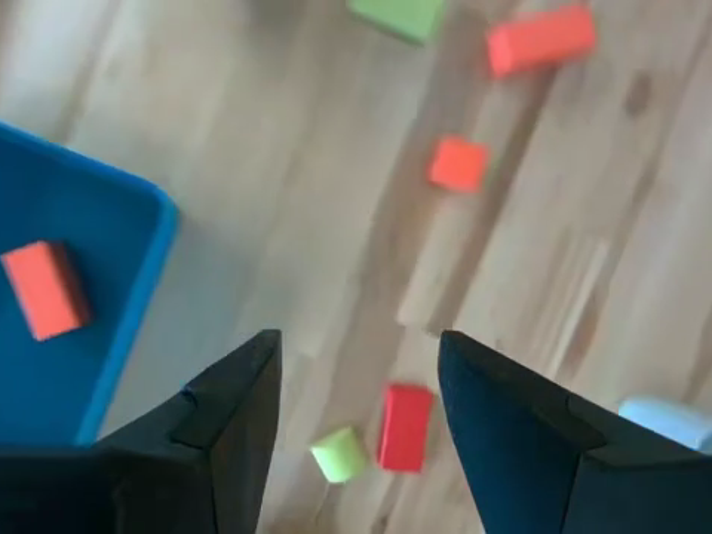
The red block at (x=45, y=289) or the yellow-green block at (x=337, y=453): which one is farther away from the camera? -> The yellow-green block
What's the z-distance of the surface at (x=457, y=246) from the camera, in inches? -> 14.3 in
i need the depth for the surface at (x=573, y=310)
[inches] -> 14.8 in
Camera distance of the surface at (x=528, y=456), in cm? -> 7.1 cm
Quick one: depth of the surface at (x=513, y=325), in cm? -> 37.2 cm
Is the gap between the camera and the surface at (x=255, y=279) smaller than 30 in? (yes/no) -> Yes
